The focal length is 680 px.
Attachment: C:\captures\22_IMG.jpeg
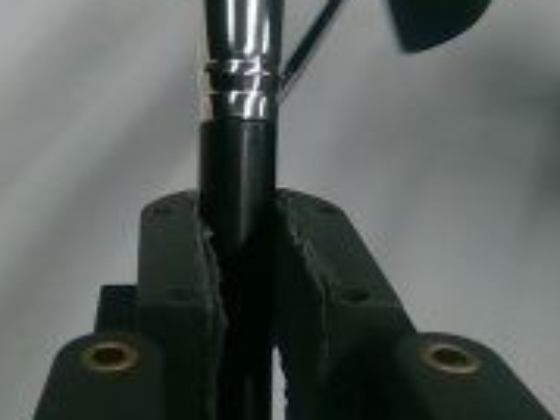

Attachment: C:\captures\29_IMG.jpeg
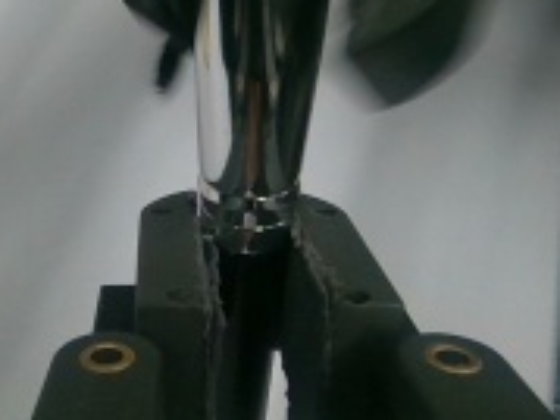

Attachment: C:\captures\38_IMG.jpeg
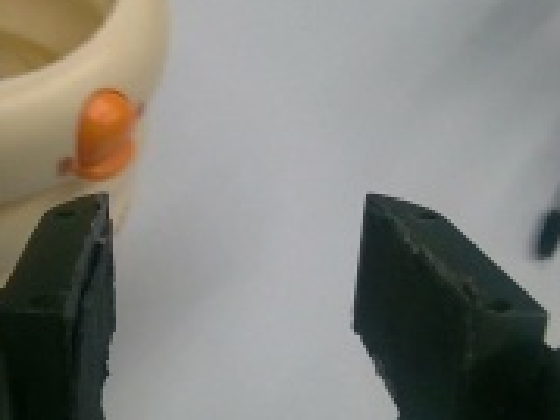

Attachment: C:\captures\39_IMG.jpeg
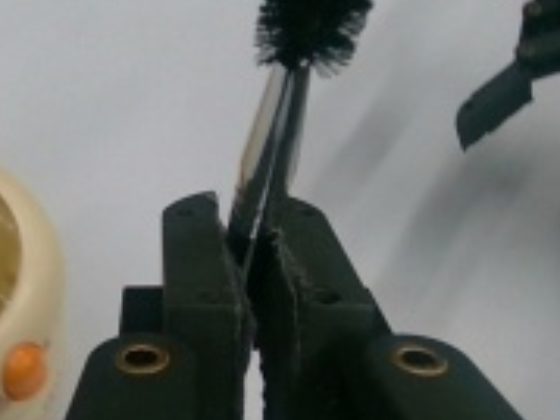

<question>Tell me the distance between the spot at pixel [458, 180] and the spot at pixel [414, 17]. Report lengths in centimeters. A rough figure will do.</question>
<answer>14 cm.</answer>
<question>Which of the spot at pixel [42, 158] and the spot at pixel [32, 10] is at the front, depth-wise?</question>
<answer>The spot at pixel [42, 158].</answer>
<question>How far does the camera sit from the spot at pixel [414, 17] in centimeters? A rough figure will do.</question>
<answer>50 cm.</answer>
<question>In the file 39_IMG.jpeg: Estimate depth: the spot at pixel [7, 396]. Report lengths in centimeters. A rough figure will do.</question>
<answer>20 cm.</answer>
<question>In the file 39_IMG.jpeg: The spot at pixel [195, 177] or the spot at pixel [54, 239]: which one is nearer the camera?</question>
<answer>The spot at pixel [54, 239].</answer>
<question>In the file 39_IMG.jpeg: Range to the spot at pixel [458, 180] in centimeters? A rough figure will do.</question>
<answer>43 cm.</answer>
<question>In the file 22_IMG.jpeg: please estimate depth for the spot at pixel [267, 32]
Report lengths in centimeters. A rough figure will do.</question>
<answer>9 cm.</answer>
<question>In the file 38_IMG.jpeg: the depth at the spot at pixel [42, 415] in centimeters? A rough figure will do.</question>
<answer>7 cm.</answer>
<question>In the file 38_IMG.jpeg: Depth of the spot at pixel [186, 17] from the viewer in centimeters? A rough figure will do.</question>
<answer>30 cm.</answer>
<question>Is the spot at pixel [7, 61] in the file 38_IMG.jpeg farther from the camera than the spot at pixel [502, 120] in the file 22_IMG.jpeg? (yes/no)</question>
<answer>No.</answer>
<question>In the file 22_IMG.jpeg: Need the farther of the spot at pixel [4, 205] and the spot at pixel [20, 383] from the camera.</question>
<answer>The spot at pixel [4, 205].</answer>
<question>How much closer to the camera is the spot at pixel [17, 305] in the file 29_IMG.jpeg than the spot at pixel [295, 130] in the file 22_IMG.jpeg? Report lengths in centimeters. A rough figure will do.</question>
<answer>10 cm.</answer>
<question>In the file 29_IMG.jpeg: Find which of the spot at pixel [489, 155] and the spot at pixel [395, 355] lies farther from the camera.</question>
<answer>The spot at pixel [489, 155].</answer>
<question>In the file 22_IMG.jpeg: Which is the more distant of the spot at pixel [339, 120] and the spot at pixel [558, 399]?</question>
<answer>The spot at pixel [339, 120].</answer>
